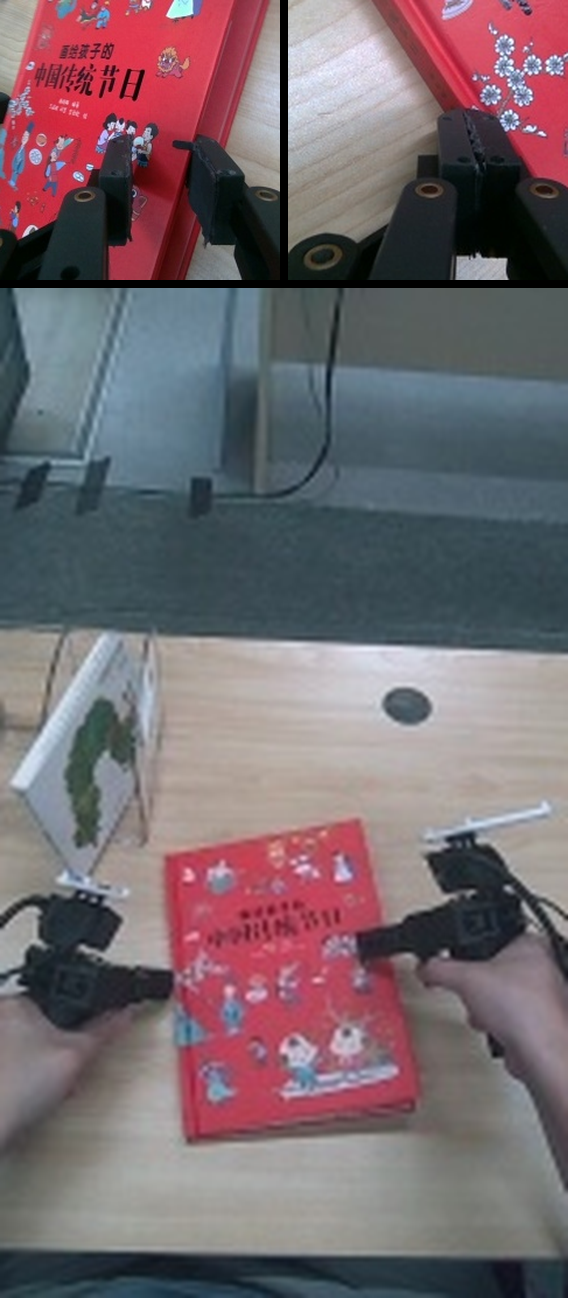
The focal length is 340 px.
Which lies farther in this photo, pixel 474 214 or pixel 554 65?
pixel 554 65

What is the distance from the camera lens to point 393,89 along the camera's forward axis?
4.23 inches

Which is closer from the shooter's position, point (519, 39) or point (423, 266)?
point (423, 266)

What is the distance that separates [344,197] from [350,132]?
0.019 metres

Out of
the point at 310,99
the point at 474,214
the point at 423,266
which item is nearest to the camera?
the point at 423,266

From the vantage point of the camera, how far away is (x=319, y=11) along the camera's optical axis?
102 mm

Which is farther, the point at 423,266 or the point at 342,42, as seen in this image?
the point at 342,42

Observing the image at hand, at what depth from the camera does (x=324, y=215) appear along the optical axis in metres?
0.093

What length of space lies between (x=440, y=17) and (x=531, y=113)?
40mm

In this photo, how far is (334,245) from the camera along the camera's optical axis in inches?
2.43

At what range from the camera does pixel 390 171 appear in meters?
0.102

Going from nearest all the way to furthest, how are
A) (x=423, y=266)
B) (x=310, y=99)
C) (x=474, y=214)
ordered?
(x=423, y=266) → (x=474, y=214) → (x=310, y=99)

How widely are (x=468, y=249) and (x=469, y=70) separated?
5.2 cm

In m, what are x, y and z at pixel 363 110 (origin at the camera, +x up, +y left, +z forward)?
(0.009, 0.020, 0.102)

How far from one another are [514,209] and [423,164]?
1.04 inches

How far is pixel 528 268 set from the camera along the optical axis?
0.222 feet

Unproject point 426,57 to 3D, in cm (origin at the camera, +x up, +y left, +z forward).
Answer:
(2.4, 0.0, 9.6)

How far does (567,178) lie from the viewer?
0.105 meters

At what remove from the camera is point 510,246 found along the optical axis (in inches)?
2.96

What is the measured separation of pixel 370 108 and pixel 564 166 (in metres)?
0.063

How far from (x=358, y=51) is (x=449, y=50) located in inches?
1.14

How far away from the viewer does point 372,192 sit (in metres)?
0.099

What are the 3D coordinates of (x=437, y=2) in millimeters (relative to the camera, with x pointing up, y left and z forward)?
(41, -3, 98)
